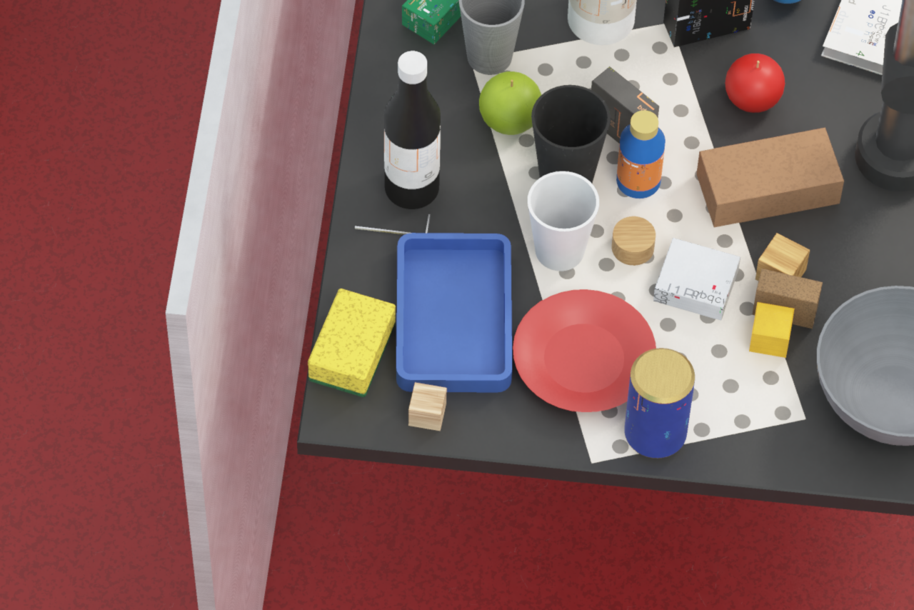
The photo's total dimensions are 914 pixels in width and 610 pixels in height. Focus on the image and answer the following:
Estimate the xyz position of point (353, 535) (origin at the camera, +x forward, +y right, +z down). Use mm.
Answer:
(4567, -138, 306)

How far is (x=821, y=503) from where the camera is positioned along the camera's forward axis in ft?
11.780

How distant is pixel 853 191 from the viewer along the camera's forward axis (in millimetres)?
3772

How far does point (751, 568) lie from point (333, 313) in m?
1.107

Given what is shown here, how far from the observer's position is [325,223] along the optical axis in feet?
15.838

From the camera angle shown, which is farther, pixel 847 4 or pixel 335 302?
pixel 847 4

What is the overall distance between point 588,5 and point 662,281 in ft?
1.133

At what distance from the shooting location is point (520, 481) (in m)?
4.614

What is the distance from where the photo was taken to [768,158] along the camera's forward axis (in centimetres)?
373.8

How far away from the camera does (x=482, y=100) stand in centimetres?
377.3

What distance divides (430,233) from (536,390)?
223 mm

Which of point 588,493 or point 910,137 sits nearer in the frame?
point 910,137

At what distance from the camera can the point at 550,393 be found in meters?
3.615

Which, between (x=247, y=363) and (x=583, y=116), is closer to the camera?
(x=583, y=116)

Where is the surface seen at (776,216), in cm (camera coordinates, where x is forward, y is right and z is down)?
(375.4, 34.9, -9.6)

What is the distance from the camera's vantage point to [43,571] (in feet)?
14.872

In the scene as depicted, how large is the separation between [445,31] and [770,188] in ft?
1.401
